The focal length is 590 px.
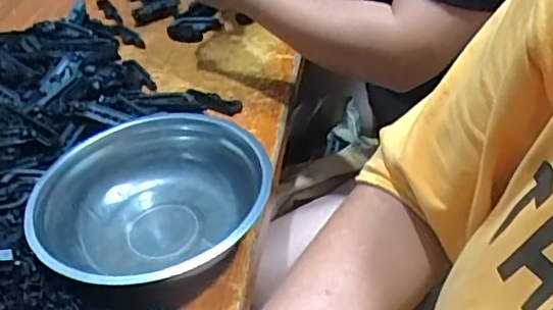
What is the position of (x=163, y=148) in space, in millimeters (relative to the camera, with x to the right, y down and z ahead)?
(-112, -7, 586)

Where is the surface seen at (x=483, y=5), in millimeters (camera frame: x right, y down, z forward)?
(190, -137, 539)

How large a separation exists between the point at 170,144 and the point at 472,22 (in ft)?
1.024

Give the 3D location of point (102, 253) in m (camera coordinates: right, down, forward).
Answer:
(-0.155, 0.088, 0.523)

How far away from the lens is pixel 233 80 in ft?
2.430

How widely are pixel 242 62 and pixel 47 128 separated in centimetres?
26.3

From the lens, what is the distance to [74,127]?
0.639m

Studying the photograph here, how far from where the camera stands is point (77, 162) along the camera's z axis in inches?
21.97

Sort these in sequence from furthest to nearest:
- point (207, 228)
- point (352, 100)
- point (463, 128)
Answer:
point (352, 100), point (207, 228), point (463, 128)

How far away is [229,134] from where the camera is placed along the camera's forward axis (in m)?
0.571

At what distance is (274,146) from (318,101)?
322mm

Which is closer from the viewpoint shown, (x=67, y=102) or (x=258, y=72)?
(x=67, y=102)

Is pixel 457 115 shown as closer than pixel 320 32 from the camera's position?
Yes

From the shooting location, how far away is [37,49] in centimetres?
74.1

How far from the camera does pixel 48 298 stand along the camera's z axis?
44.6 cm

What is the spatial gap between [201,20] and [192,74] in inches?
5.61

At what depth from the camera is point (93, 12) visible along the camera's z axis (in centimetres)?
91.3

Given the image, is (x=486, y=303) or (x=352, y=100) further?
(x=352, y=100)

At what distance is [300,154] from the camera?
94.2 centimetres

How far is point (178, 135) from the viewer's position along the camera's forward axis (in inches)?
23.28

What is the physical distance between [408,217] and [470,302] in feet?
0.281

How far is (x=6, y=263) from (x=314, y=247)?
10.06 inches

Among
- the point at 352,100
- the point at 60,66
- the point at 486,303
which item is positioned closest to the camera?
the point at 486,303
